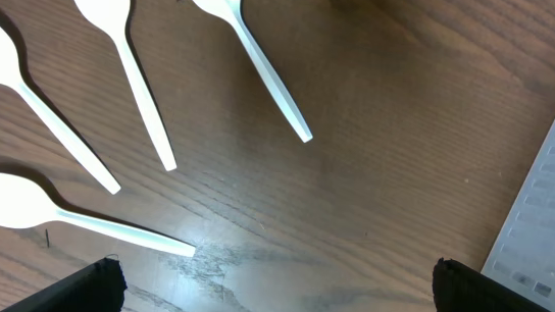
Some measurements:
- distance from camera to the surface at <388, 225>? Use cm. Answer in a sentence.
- The surface at <388, 225> is at a depth of 25.5 centimeters.
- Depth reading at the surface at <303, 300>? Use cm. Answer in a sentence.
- The surface at <303, 300> lies at roughly 25.4 centimeters from the camera.
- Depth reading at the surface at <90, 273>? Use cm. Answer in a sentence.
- Judging by eye, the surface at <90, 273> is 8.0 centimeters from the camera.
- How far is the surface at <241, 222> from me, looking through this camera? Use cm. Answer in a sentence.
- In camera coordinates, the surface at <241, 222> has a depth of 24.9 centimeters.
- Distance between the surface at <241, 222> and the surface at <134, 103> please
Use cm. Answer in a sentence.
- The surface at <134, 103> lies at a distance from the surface at <241, 222> of about 11.8 centimeters.
